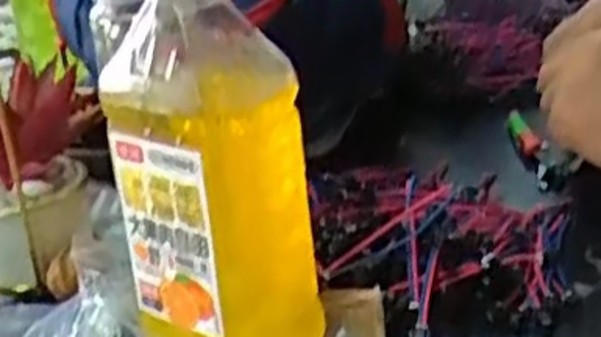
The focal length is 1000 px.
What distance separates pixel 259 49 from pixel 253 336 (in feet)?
0.478

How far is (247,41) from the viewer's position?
0.503 meters

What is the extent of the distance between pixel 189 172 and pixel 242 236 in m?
0.042

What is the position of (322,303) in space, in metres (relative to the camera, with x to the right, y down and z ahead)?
(0.012, 0.074, 0.555)

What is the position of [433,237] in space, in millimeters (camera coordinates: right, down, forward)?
(75, 39, 569)

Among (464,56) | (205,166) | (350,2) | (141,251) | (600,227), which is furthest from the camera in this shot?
(464,56)

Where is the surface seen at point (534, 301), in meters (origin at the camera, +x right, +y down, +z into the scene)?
(0.130, 0.074, 0.556)

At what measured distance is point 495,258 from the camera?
1.829 ft

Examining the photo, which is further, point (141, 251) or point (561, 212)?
point (561, 212)

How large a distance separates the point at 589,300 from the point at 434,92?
0.966ft

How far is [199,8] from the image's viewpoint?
0.507 meters

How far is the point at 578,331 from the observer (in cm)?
53.5

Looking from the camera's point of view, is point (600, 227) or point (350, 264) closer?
point (350, 264)

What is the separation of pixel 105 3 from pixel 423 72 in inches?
11.54

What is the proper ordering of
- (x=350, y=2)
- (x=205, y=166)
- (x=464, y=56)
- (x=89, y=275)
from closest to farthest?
1. (x=205, y=166)
2. (x=89, y=275)
3. (x=350, y=2)
4. (x=464, y=56)

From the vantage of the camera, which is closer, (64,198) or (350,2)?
(64,198)

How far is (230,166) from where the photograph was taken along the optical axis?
471mm

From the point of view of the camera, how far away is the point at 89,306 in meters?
0.549

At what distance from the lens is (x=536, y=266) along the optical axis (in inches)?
22.45

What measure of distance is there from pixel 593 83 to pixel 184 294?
288mm

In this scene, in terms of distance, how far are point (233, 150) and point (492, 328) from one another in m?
0.186

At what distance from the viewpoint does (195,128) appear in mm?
470

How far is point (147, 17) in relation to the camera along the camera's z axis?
1.583 ft
